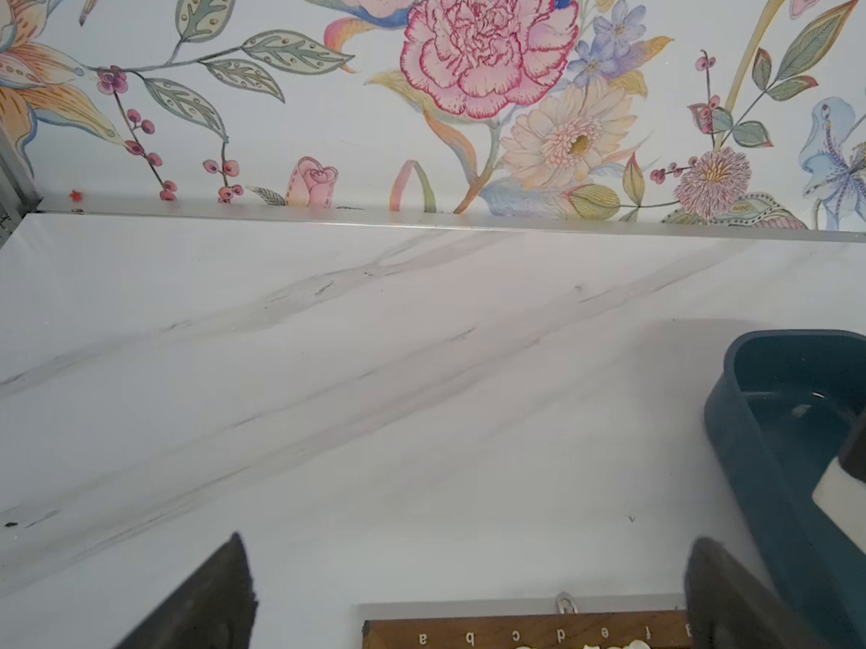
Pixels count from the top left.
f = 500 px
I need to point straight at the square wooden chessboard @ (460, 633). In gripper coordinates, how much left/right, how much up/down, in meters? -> 0.004 left; 0.192 down
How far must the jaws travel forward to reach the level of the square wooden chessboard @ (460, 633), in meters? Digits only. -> 0.102
